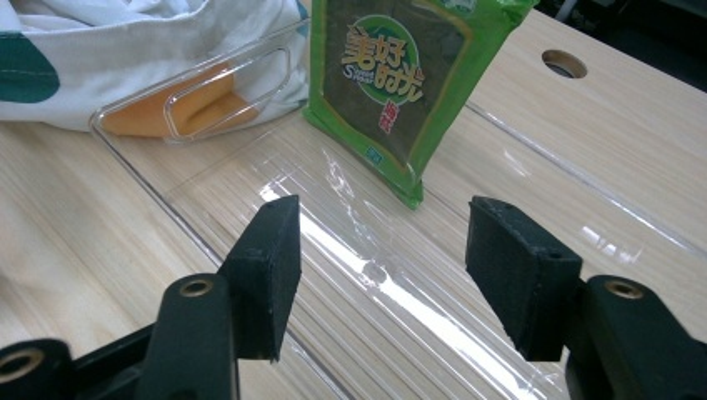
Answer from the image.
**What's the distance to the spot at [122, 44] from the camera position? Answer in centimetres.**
~17.2 cm

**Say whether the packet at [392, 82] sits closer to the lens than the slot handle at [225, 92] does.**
Yes

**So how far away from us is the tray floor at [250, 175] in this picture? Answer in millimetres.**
~248 mm

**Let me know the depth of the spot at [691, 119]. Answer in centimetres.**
~35.6 cm

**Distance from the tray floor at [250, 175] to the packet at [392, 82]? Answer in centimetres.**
~11.4 cm

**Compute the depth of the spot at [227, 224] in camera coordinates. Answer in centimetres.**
~22.5 cm

